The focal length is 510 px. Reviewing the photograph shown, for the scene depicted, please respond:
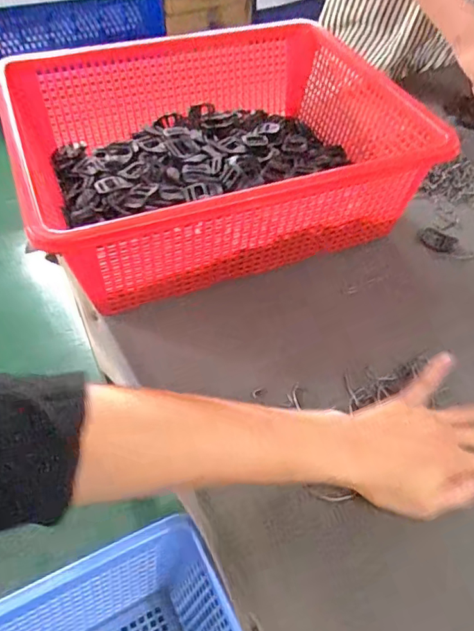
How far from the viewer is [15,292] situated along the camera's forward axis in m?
1.540

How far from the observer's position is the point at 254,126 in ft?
2.091

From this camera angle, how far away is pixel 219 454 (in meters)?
0.322

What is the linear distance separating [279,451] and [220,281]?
212mm

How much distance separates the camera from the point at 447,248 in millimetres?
558

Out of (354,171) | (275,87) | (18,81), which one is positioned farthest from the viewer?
(275,87)

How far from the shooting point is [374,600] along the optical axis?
347 mm

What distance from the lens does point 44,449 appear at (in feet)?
0.934

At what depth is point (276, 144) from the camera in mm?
614

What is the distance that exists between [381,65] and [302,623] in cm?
82.7

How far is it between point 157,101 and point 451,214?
0.396 metres

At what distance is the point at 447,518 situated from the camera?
0.357 metres

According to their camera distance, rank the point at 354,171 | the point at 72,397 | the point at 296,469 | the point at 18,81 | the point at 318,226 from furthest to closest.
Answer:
the point at 18,81 > the point at 318,226 > the point at 354,171 > the point at 296,469 > the point at 72,397

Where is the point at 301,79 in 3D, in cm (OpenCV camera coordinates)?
(9.3, -33.9, 71.7)

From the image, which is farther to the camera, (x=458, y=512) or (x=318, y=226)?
(x=318, y=226)

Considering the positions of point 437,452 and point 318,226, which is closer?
point 437,452

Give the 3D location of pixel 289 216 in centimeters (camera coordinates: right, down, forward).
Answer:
(4.7, -8.9, 45.1)

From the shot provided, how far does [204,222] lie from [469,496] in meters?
0.287

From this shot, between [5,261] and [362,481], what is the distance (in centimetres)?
140.1

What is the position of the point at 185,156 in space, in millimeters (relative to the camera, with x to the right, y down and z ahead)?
(-58, -181, 575)

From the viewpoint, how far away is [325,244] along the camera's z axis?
0.519 metres

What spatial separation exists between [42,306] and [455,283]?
1.352m

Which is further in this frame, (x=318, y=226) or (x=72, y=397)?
(x=318, y=226)
